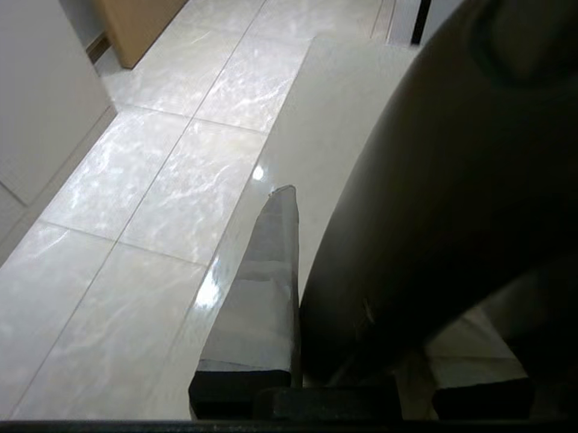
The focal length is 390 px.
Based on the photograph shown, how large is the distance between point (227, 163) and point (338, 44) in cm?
105.7

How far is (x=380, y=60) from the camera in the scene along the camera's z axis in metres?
0.45

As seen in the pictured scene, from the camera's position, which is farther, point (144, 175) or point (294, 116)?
point (144, 175)

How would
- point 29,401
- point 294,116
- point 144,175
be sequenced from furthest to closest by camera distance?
point 144,175 > point 29,401 > point 294,116

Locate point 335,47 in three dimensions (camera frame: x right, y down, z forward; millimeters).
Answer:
(55, -201, 463)

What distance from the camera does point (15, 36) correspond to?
113.3 cm

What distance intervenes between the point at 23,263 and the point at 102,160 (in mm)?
460

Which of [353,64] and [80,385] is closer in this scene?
[353,64]

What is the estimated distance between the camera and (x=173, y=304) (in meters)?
1.17

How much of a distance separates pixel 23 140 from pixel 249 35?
1.14 m

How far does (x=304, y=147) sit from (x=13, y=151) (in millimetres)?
1206

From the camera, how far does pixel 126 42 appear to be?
1720 millimetres

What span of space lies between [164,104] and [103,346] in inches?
40.16

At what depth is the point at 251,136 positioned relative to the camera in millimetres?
1555

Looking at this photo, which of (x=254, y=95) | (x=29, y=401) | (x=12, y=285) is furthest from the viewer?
(x=254, y=95)

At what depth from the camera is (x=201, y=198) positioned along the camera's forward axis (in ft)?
4.57

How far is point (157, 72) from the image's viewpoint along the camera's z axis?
180.1 cm

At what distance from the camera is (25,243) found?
130.7cm

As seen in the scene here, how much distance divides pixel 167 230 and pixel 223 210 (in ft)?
0.64

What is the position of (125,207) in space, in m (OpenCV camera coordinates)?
(-0.571, -0.033, 1.380)

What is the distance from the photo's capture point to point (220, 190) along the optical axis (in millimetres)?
1409

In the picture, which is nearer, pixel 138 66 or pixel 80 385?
pixel 80 385

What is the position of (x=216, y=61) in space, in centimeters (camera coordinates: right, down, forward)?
(-33.6, -72.5, 183.2)
